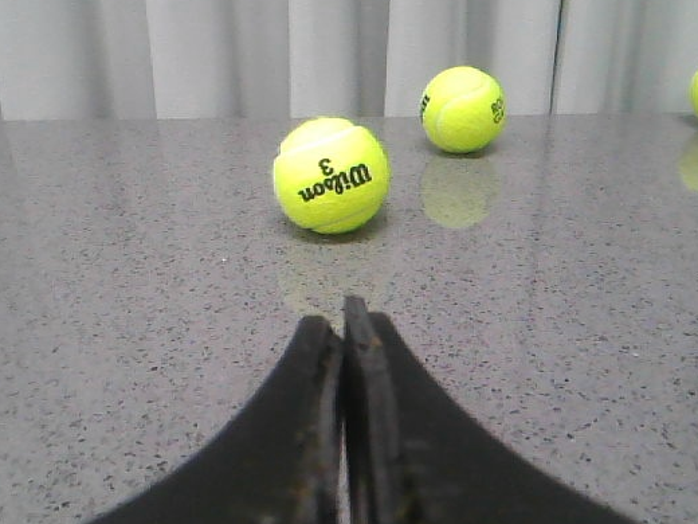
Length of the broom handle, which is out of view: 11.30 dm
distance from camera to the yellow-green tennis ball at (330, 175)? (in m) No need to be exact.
0.37 metres

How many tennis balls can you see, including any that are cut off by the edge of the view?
Three, one mostly cut off

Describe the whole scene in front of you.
Bright yellow-green tennis balls rest on a speckled, slightly shiny grey surface, with one near the middle, another farther back to its right, and part of one more at the right edge. Behind them is a pale, ribbed backdrop like a curtain or panelling. The dark, blurry fingers of my gripper reach in from the bottom of the view.

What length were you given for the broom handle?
The broom handle's length was given as 11.30 dm.

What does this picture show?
It shows yellow-green tennis balls on a speckled grey surface, seen past the dark fingers of a gripper.

